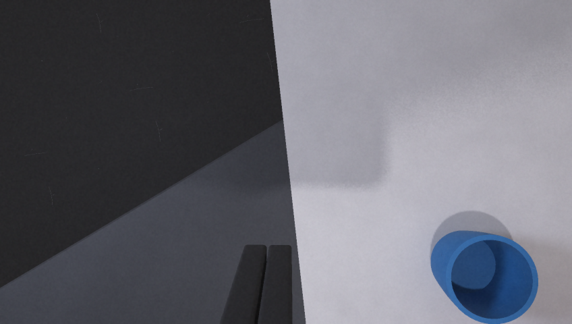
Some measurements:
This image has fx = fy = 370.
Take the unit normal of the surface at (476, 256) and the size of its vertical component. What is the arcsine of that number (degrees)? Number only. 90
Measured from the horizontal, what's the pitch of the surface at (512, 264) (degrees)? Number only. 86
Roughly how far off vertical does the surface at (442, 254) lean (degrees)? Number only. 4
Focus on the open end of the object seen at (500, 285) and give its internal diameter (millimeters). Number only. 55
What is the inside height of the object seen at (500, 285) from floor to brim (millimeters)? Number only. 48
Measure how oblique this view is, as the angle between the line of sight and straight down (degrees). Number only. 6
